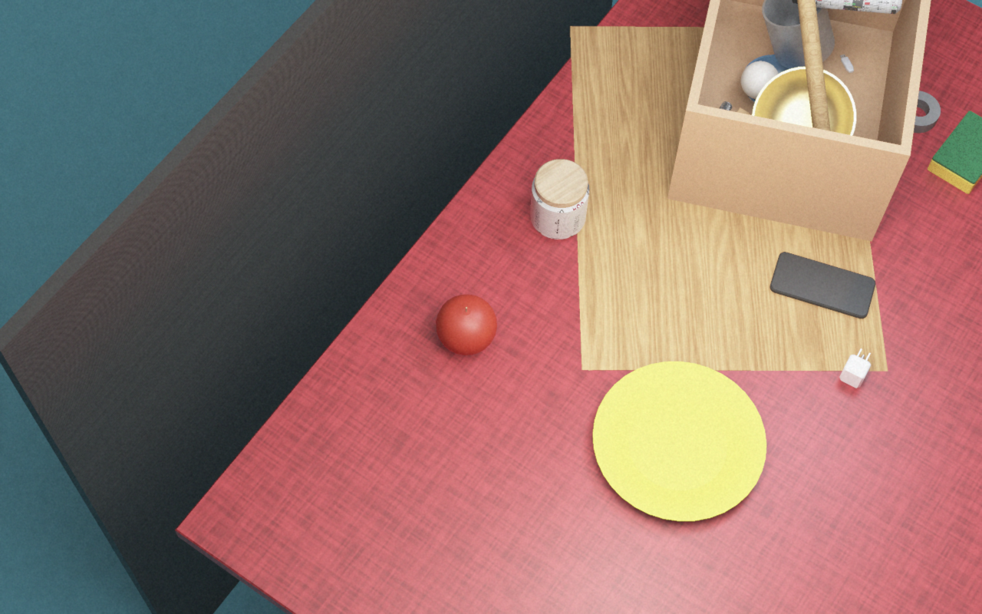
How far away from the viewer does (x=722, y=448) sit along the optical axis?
2058mm

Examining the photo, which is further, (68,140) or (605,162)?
(68,140)

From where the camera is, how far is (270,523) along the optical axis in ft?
6.573

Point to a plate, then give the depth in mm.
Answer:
(679, 440), 2062 mm

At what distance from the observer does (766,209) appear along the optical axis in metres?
2.213

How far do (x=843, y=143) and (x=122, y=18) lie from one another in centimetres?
205.7

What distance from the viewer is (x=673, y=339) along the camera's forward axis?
2.139 metres

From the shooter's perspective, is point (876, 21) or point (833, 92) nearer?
point (833, 92)

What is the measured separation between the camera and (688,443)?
2061mm

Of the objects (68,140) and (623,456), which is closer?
(623,456)

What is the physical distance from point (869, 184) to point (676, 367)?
14.33 inches

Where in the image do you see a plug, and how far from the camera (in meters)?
[855,370], 2.077 meters

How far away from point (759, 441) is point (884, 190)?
38.9 cm

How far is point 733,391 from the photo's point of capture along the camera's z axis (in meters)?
2.082

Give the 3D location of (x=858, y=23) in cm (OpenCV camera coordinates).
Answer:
(57.4, -44.3, 239.9)

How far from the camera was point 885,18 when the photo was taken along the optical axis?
7.789 feet

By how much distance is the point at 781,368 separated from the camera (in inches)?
83.47

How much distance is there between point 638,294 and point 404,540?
0.487 m

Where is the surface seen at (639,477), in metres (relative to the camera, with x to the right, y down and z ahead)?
(0.197, 0.225, 2.034)
